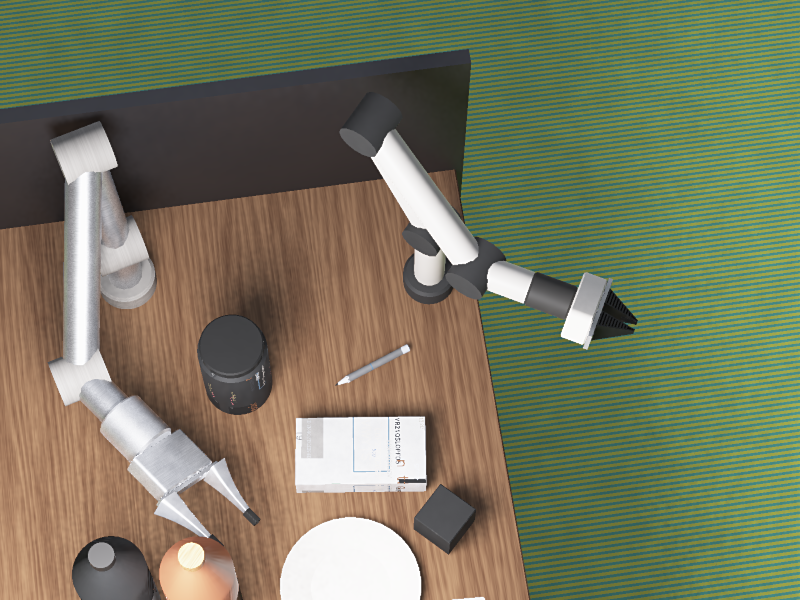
Need to know if the bottle at <113, 571> is further from the camera than the spot at <629, 292>. Write 1 for yes and 0 for no.
Answer:
0
Between the spot at <339, 62> and the box at <360, 454>, which is at greater depth?
Answer:
The spot at <339, 62>
Nearer to camera: the spot at <659, 130>, or the jar at <235, 364>?
Answer:
The jar at <235, 364>
Checking: how far is the spot at <471, 172> from my camera right now?
Answer:
3.64 m
depth from camera for the spot at <436, 493>
Answer:
2.73 m
